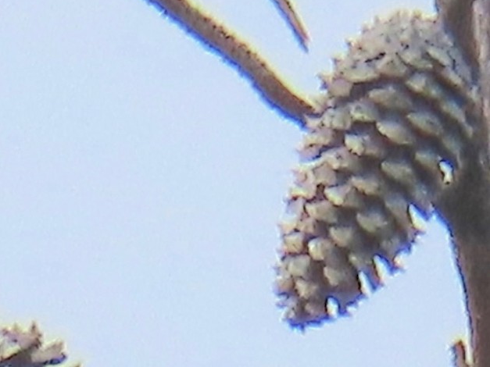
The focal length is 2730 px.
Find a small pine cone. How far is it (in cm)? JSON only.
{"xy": [372, 164], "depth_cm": 76.1}
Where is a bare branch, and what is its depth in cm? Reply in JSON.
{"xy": [180, 5], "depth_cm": 90.6}
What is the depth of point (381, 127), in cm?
76.1
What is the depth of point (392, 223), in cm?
75.1
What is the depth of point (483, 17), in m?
0.783
